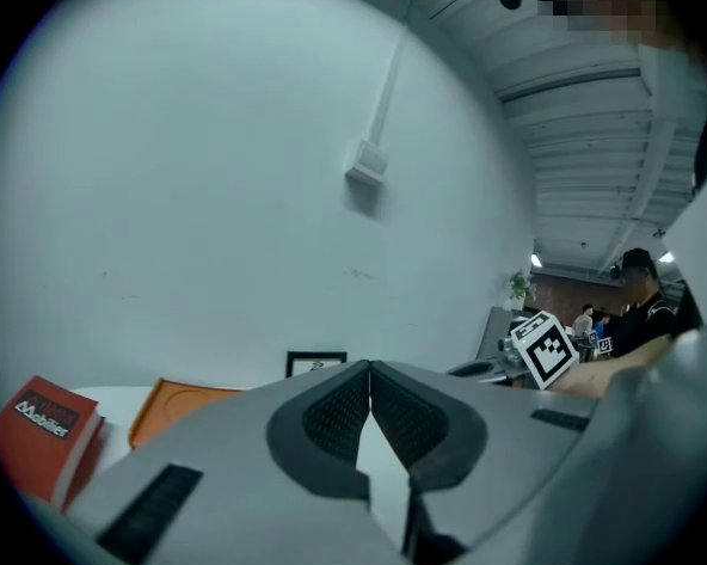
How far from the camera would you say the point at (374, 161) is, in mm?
Approximately 366 mm
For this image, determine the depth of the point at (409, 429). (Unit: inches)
Approximately 2.6 in
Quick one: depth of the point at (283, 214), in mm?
Approximately 349 mm
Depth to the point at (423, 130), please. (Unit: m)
Approximately 0.465 m
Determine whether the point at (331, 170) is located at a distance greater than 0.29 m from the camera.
Yes
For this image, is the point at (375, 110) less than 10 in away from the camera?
No
